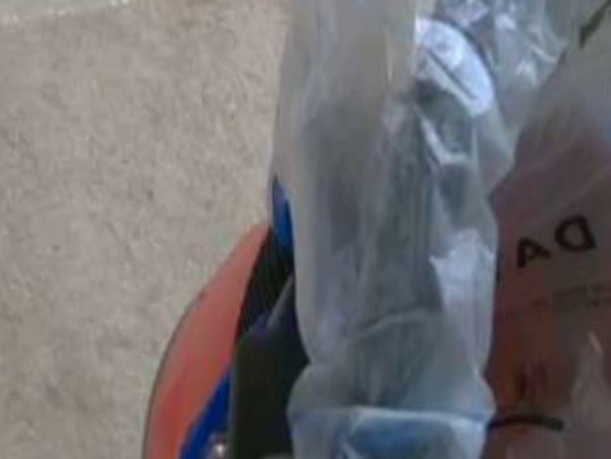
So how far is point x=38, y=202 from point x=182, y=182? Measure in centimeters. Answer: ~12.2 cm.
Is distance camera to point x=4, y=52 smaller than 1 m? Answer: Yes.
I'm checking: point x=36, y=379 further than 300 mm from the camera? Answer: Yes.
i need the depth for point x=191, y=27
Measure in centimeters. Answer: ~60.1 cm.
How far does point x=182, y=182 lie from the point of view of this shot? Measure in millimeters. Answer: ~559 mm.
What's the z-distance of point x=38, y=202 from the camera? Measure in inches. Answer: ~19.1 in.
